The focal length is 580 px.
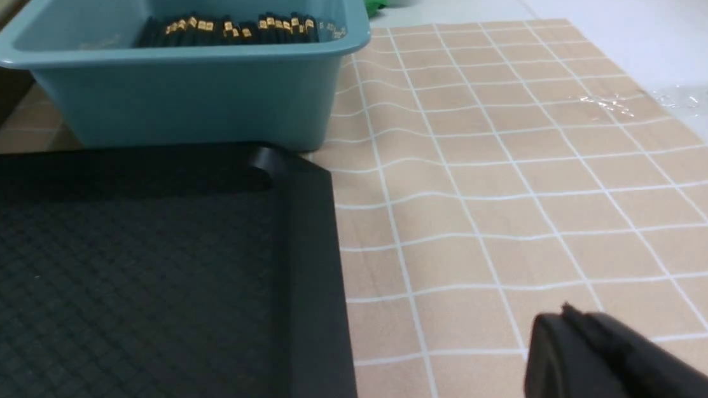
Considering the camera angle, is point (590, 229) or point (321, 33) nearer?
point (590, 229)

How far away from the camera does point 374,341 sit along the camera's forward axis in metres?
0.281

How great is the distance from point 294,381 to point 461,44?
0.423m

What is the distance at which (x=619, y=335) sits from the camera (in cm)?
9.7

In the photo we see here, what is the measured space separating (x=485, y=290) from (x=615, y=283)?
7.1 cm

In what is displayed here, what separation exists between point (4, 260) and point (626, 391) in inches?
13.20

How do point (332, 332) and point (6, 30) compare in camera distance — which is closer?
point (332, 332)

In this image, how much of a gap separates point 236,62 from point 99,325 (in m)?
0.162

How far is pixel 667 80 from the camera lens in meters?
0.505

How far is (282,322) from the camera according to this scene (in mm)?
288

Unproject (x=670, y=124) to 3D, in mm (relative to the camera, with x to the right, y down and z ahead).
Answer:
(244, -58, 445)

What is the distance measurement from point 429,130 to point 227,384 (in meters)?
0.252

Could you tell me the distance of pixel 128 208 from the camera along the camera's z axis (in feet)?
1.186

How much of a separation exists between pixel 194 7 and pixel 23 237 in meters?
0.336

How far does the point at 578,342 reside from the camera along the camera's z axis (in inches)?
3.74

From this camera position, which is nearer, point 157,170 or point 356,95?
point 157,170

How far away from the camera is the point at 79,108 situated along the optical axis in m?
0.368

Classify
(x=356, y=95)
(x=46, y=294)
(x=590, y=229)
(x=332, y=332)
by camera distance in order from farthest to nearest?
(x=356, y=95), (x=590, y=229), (x=46, y=294), (x=332, y=332)

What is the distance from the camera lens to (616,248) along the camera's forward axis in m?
0.334

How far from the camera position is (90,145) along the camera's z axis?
1.307ft

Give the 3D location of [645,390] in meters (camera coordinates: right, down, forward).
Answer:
(0.042, 0.028, 0.083)

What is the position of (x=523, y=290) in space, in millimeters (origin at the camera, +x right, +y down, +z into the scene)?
(90, 49, 307)

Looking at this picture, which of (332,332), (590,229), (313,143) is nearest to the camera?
(332,332)
